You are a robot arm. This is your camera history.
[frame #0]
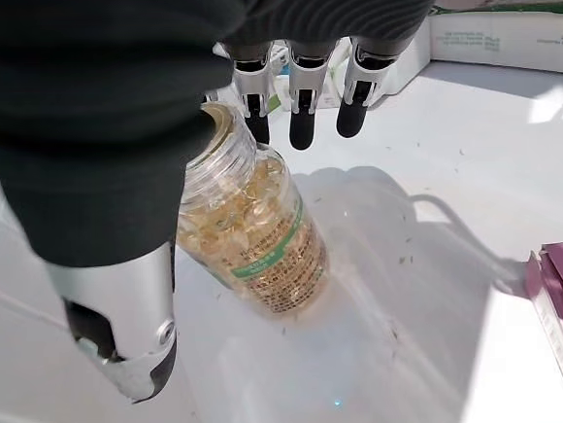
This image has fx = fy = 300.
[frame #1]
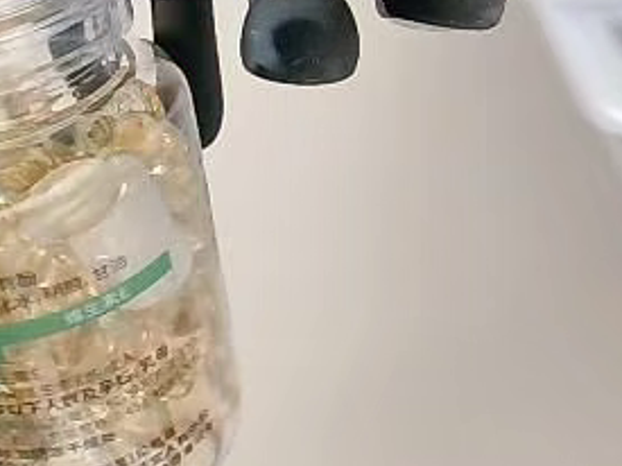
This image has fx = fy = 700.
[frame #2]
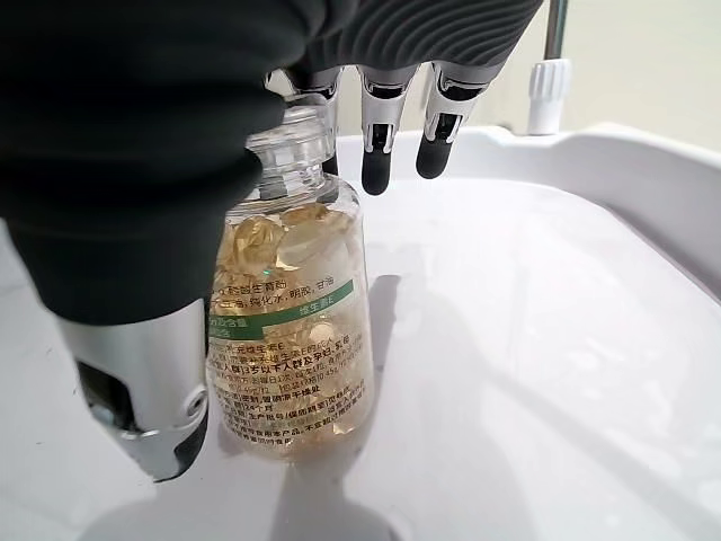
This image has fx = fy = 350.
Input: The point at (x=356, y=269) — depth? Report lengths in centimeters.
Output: 10.0cm.
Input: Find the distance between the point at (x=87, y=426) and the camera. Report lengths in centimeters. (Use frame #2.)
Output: 12.2cm.
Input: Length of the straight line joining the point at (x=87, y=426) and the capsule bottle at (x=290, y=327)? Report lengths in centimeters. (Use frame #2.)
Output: 8.9cm.
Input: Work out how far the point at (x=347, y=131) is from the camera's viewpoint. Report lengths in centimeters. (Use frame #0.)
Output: 15.1cm.
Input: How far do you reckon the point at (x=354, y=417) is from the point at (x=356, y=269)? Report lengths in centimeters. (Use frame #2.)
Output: 4.7cm.
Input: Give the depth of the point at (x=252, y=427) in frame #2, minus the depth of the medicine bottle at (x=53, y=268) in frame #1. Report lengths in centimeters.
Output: 2.5cm.
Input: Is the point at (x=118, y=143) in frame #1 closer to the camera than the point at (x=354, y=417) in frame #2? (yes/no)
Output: Yes.
